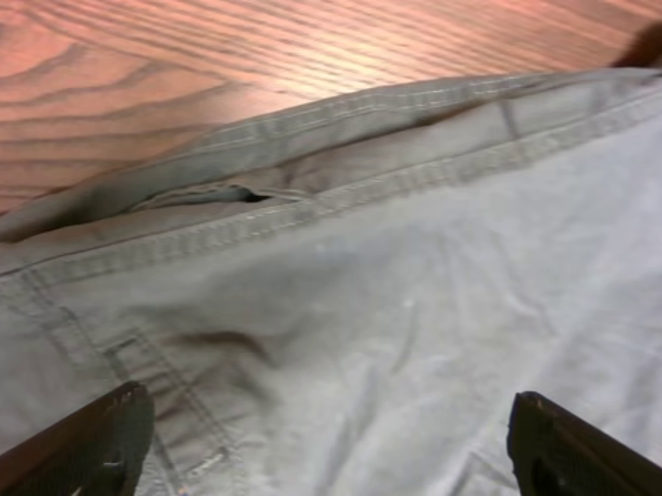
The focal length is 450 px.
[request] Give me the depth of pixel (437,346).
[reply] Relative to the camera, pixel (437,346) sits at a depth of 24.4 cm.
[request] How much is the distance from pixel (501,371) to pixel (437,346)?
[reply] Pixel (501,371) and pixel (437,346) are 4.5 cm apart.
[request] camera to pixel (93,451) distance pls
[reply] The distance between the camera and pixel (93,451) comes out to 7.2 cm.
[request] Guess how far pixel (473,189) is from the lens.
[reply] Looking through the camera, pixel (473,189) is about 22.9 cm away.
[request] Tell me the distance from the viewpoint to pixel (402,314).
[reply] The z-distance from the camera to pixel (402,314) is 23.5 cm.
